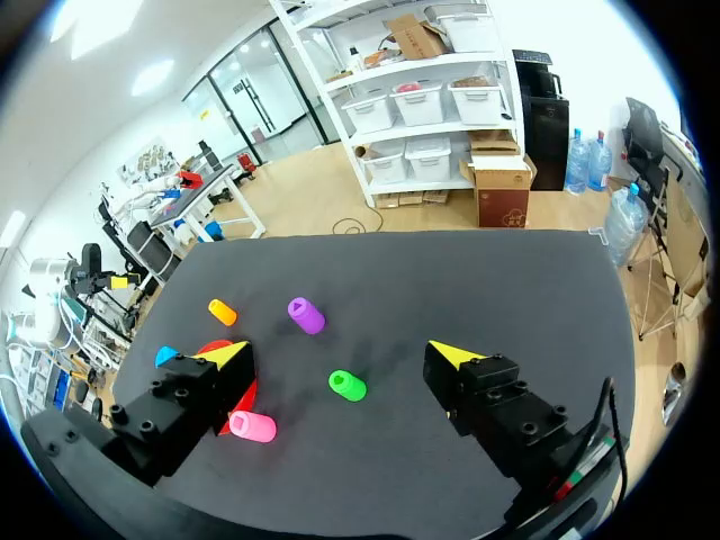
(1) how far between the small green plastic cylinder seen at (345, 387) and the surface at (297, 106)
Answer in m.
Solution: ~3.891 m
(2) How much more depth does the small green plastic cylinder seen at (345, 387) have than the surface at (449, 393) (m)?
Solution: ~0.146 m
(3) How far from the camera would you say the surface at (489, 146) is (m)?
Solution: ~1.091 m
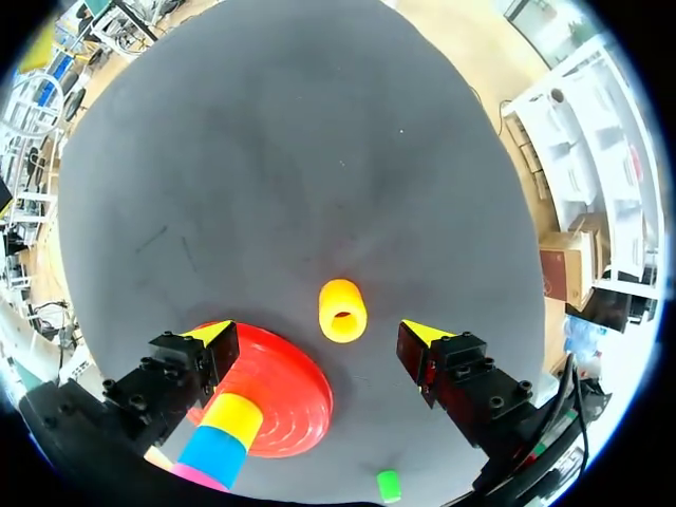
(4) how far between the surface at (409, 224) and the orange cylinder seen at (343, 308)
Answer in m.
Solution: ~0.086 m
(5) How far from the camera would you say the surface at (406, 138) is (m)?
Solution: ~0.160 m
